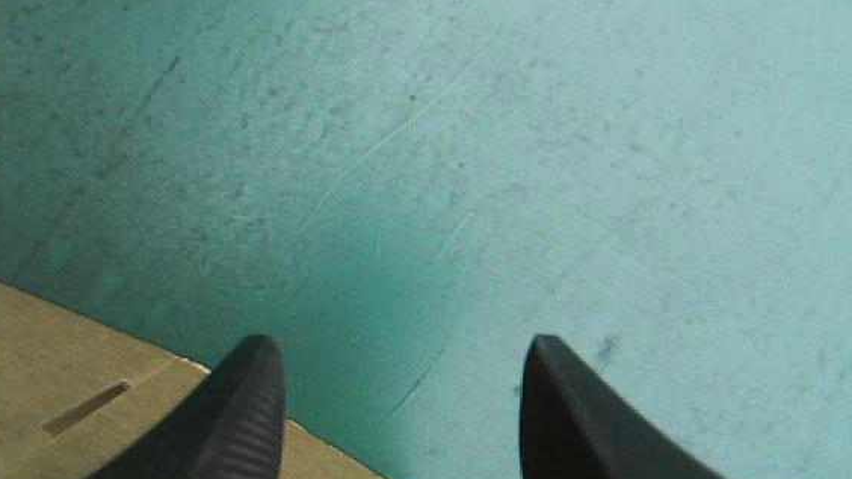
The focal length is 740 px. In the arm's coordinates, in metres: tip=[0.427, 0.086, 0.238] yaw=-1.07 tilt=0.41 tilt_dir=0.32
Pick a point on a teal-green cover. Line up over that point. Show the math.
Teal-green cover: at (514, 92)
Spot straight below the gripper: (359, 296)
Gap right in the picture ≈ 0.057 m
Gap up in the picture ≈ 0.078 m
Picture right, in the arm's axes = (cos(yaw), sin(yaw)) = (cos(-1.07), sin(-1.07)) = (0.480, -0.877)
Picture up, in the arm's axes = (-sin(yaw), cos(yaw)) = (0.877, 0.480)
Move = gap right × picture right + gap up × picture up = 0.057 × (0.480, -0.877) + 0.078 × (0.877, 0.480) = (0.096, -0.013) m
Goal = tip + move = (0.427, 0.086) + (0.096, -0.013) = (0.523, 0.073) m
Length of the move = √(0.096² + (-0.013)²) = 0.097 m
Lined up already (within 0.02 m)? 0.097 ≥ 0.02, so no
